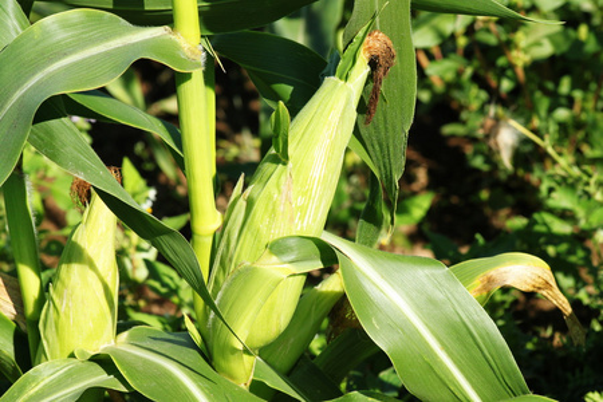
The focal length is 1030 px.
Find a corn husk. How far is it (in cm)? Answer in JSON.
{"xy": [280, 215], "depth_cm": 74.0}
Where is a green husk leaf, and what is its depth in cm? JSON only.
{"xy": [280, 131], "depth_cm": 71.9}
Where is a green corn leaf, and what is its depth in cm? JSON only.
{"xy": [114, 196], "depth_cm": 70.9}
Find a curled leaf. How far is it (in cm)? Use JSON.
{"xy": [517, 279], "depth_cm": 79.6}
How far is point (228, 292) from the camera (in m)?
0.74
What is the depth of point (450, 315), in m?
0.74
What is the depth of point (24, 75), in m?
0.71
